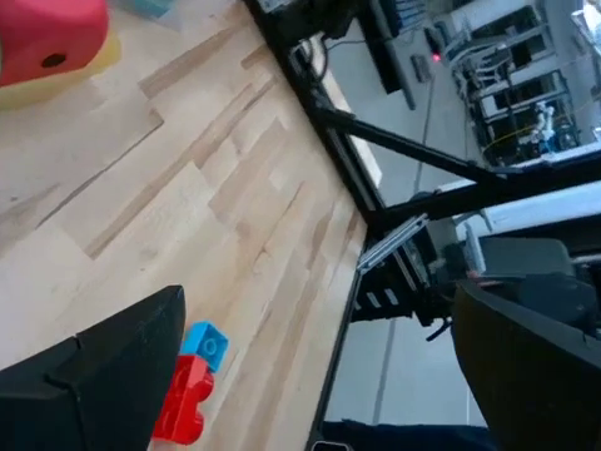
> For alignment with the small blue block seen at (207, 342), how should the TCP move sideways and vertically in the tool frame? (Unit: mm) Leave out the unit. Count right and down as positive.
-72, 154
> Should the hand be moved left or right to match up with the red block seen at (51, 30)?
left
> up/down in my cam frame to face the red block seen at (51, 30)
up
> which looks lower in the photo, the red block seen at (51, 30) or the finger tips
the finger tips
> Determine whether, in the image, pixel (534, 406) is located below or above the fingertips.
below
